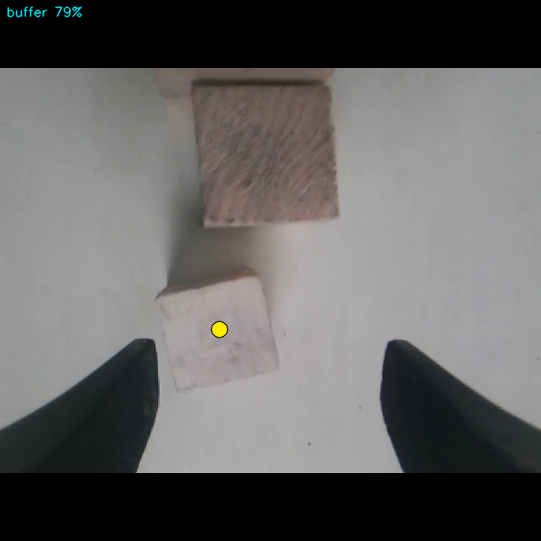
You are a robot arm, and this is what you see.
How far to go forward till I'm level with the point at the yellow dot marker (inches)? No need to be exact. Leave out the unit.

1

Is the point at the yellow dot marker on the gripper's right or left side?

left

